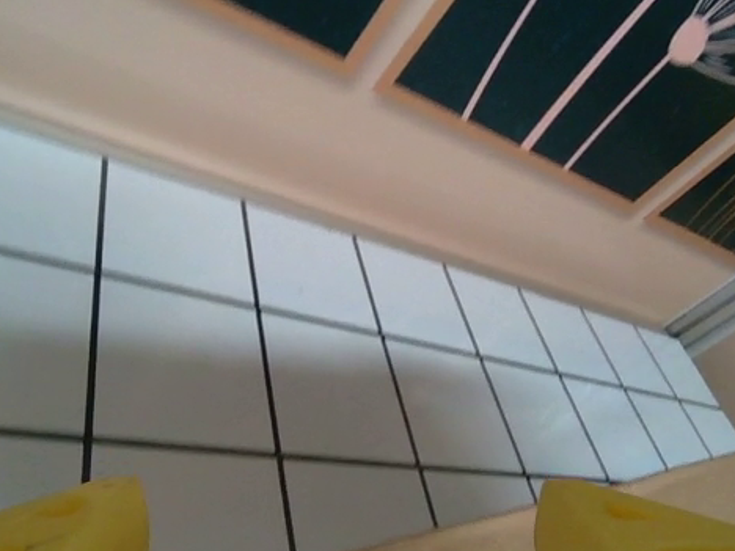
<question>If you measured from the camera, would the spot at pixel (431, 60) or the spot at pixel (592, 153) be closer?</question>
<answer>The spot at pixel (431, 60)</answer>
<question>Can you tell if the spot at pixel (589, 509) is more than 200mm away from the camera?</question>
<answer>Nope</answer>
<question>For this image, is the spot at pixel (14, 550) less than 40mm away from the camera?</question>
<answer>Nope</answer>
<question>Compute the depth of the spot at pixel (344, 449) in camera coordinates.</question>
<answer>359mm</answer>
<question>Is it more than 300mm from the camera to the spot at pixel (394, 151)?</question>
<answer>Yep</answer>
